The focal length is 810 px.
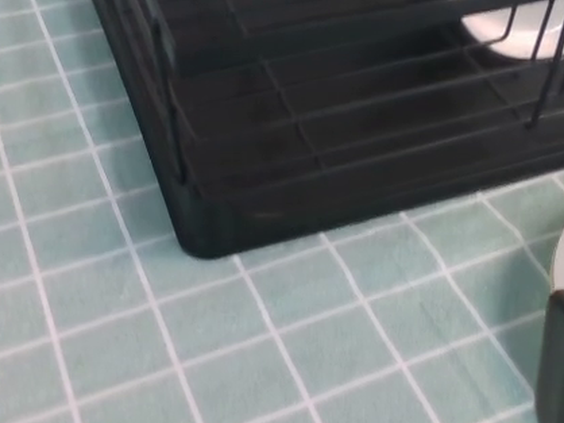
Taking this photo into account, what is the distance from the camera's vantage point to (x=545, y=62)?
1.718ft

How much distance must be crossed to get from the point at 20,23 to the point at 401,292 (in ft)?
1.151

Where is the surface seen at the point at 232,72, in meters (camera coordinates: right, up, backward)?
(-0.032, 0.091, -0.530)

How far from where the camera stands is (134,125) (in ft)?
1.677

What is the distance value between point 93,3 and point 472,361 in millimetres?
389

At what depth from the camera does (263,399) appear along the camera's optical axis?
377 mm

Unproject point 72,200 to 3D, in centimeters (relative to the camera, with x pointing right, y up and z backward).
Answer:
(-11.9, 0.6, -46.7)

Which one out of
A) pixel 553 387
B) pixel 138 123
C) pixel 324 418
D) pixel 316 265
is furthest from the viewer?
pixel 138 123

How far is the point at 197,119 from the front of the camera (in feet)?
1.610

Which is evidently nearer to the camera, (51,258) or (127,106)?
(51,258)

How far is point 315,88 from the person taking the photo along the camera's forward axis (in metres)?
0.518

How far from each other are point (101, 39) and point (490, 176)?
11.32 inches

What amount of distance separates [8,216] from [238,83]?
0.162 meters

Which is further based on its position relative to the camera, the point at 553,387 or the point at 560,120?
the point at 560,120

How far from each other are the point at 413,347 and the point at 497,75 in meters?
0.205

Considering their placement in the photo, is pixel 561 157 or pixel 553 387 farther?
pixel 561 157

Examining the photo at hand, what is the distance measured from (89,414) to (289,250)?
0.130 m

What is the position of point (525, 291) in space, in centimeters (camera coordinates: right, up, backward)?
(12.3, -4.0, -41.4)

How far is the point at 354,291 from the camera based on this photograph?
1.370 feet

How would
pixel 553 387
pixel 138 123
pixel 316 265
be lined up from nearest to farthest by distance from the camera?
1. pixel 553 387
2. pixel 316 265
3. pixel 138 123

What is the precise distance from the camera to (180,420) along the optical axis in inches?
14.60

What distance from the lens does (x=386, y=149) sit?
47.3 centimetres

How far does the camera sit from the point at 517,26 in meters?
0.507
